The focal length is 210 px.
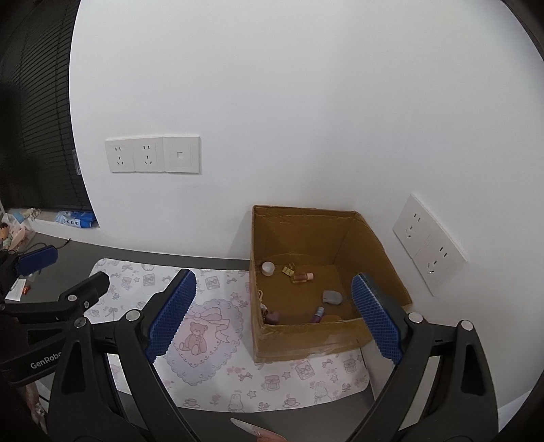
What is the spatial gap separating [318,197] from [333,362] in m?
0.416

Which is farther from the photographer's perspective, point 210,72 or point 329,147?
point 329,147

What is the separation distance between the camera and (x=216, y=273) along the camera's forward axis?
0.578 m

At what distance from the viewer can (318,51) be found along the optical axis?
0.309 m

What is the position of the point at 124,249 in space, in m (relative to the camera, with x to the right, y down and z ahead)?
(-0.504, 0.116, 0.579)

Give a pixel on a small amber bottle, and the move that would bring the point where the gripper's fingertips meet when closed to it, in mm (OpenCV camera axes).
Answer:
(303,277), offset (83, 137, 434)

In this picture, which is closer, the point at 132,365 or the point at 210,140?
the point at 132,365

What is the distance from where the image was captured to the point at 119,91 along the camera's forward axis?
30.6 cm

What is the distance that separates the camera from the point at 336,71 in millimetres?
336

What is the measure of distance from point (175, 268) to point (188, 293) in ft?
1.765

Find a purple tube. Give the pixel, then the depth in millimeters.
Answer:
[318,313], 471 millimeters

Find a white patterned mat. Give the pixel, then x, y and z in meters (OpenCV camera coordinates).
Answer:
[238, 384], at (-0.074, 0.362, 0.335)

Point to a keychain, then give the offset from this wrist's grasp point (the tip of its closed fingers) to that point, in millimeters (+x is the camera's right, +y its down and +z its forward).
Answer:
(269, 315), offset (-10, 200, 330)

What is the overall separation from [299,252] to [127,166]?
51.6cm

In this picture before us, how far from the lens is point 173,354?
1.189 ft

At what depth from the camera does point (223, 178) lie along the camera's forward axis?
1.536 feet

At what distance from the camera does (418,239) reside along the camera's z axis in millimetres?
299

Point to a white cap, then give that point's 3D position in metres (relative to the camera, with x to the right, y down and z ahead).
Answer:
(268, 268), at (-0.013, 0.146, 0.569)

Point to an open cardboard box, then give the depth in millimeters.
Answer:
(258,333), 279 millimeters

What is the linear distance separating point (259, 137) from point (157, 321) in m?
0.407

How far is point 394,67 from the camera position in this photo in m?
0.293

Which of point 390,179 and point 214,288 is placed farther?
point 214,288

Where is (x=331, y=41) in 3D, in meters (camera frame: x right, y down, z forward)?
(0.114, -0.337, 0.293)
